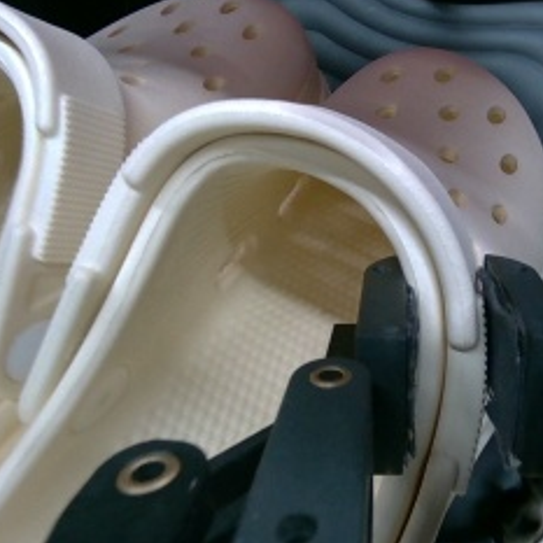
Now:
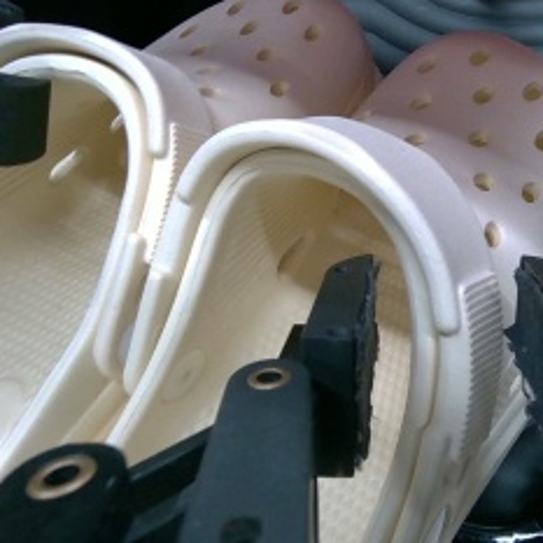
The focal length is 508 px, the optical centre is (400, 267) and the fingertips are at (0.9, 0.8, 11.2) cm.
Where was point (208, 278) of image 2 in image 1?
[149, 281]
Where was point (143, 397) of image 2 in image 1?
[49, 423]
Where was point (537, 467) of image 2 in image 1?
[491, 480]
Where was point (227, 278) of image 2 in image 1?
[167, 283]
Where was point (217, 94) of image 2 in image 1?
[142, 83]
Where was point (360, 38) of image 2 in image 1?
[302, 38]
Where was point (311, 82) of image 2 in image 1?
[249, 79]
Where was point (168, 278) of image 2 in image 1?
[99, 278]
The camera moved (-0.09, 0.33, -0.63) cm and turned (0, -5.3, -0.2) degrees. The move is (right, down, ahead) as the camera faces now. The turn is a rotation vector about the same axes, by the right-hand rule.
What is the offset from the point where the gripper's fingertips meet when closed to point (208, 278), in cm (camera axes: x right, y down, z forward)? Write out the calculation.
Match in image 1: (149, 281)
Lens distortion: small
With the camera's turn undone = (149, 281) rotated by (0, 5.3, 0.2) degrees = (205, 280)
Parallax in x = 205 - 208 = -3 px, too small to triangulate
Depth by eye: about 13.4 cm
Right of the camera = (x - centre x) * depth / focal length = (208 - 400) * 13.4 / 508 = -5.1 cm
Down from the camera = (y - centre y) * depth / focal length = (278 - 267) * 13.4 / 508 = 0.3 cm
Offset = (right, down, depth) - fingertips = (-5.1, 0.3, 13.4) - (0.9, 0.8, 11.2) = (-6.0, -0.5, 2.2) cm
If I closed now, would that point be between the fingertips? no
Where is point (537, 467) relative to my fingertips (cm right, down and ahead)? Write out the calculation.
Match in image 1: (491, 480)
Lens distortion: small
With the camera's turn undone = (491, 480) rotated by (0, 5.3, 0.2) degrees = (540, 485)
Parallax in y = 485 - 467 = 18 px
Pixels from centre = 485 - 267 = 218 px
Depth = (focal length * move down - pixels from centre * move ahead) / parallax = (508 * 0.33 - 218 * (-0.63)) / 18 = (167.64 - (-137.34)) / 18 = 304.98 / 18 = 16.9 cm
Right of the camera = (x - centre x) * depth / focal length = (537 - 400) * 16.9 / 508 = 4.6 cm
Down from the camera = (y - centre y) * depth / focal length = (467 - 267) * 16.9 / 508 = 6.7 cm
Offset = (right, down, depth) - fingertips = (4.6, 6.7, 16.9) - (0.9, 0.8, 11.2) = (3.7, 5.9, 5.7) cm
If I closed now, would that point be between the fingertips? no
